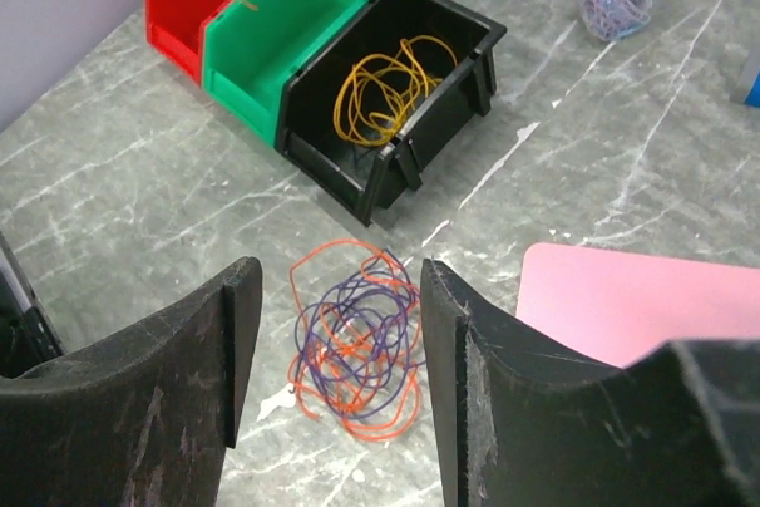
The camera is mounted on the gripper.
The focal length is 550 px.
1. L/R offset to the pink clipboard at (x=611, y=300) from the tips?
18.0 cm to the right
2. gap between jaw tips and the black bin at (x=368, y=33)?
36.0 cm
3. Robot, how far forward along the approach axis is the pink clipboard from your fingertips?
11.1 cm
